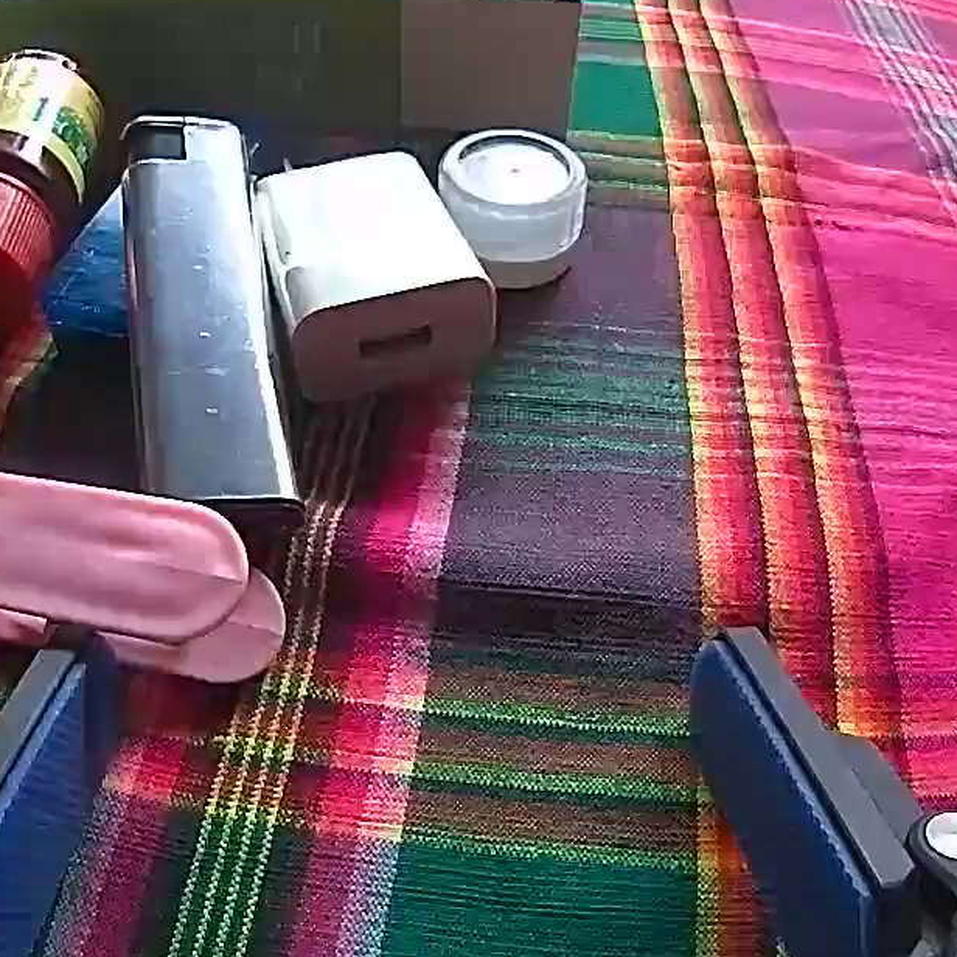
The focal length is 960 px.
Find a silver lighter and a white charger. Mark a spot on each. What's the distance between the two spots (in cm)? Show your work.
Silver lighter: at (204, 317), depth ≈ 14.2 cm
White charger: at (373, 271), depth ≈ 14.8 cm
Gap in the image plane ≈ 2.7 cm
Depth gap = 14.8 - 14.2 = 0.6 cm
Total distance = √(gap in the image plane² + depth gap²) = √(2.7² + 0.6²) = 2.8 cm
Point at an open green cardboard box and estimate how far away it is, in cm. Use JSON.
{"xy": [157, 39], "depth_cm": 20.0}
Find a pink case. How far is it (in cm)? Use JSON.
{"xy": [111, 570], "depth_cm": 11.2}
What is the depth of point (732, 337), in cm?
16.7
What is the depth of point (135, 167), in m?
0.16
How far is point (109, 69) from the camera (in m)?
0.21
